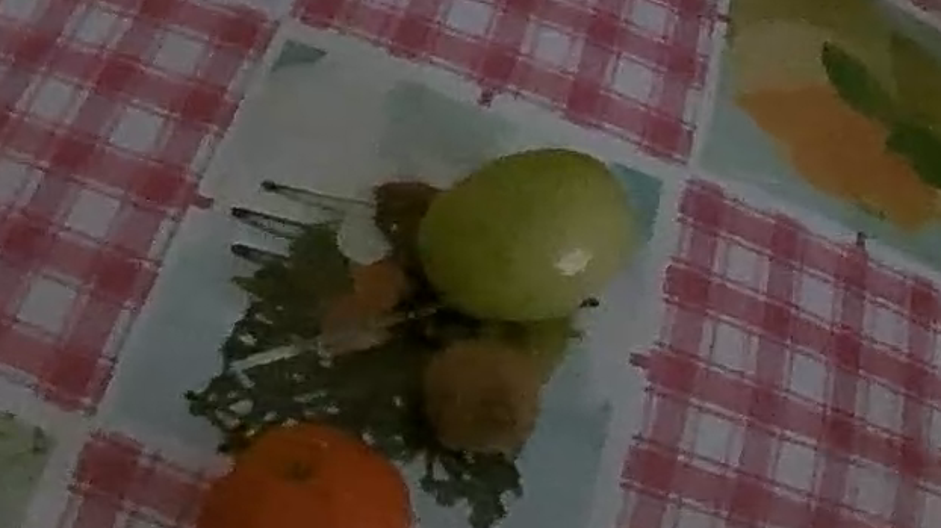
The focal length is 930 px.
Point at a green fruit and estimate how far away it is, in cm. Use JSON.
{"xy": [519, 242], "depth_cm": 20.6}
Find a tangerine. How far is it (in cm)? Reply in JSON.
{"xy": [309, 522], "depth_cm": 17.4}
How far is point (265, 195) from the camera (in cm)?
23.4
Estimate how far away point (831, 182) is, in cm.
27.0
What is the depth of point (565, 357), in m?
0.23
